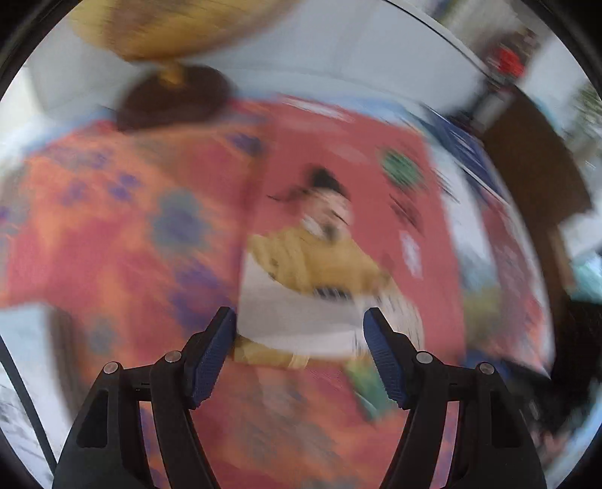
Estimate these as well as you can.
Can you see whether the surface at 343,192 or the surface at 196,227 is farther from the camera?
surface at 343,192

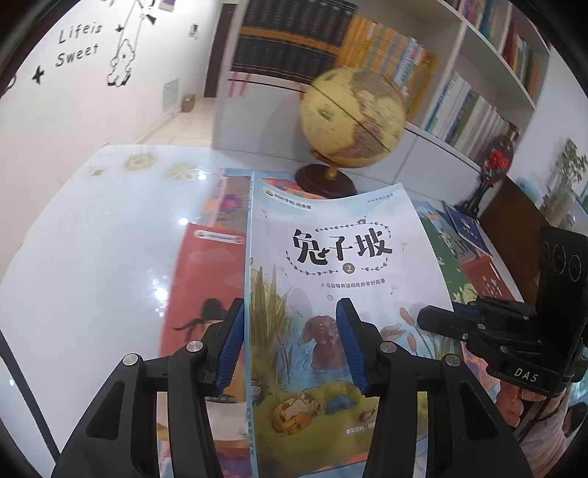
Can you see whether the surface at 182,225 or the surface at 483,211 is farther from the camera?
surface at 483,211

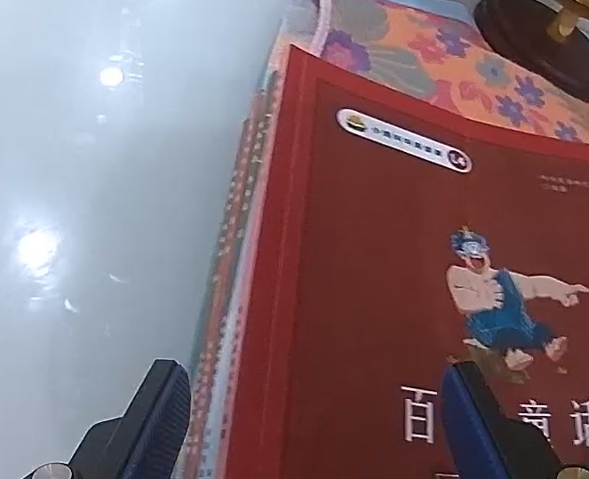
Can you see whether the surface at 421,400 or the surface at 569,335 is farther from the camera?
surface at 569,335

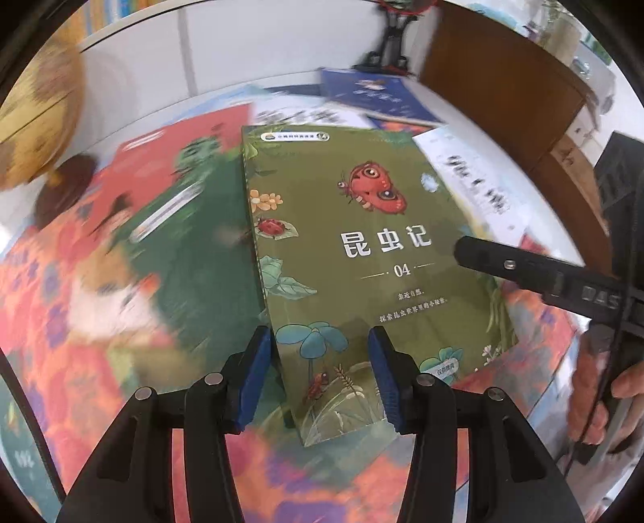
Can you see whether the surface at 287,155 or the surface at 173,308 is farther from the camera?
surface at 287,155

